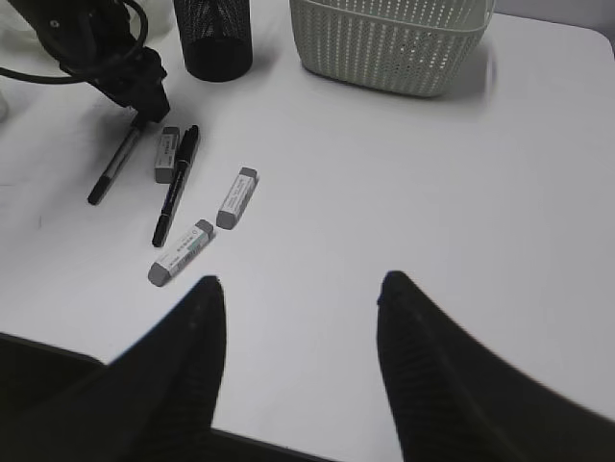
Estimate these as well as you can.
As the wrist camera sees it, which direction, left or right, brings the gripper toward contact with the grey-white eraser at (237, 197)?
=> left
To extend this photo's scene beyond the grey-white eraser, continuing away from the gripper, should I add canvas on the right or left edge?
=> left
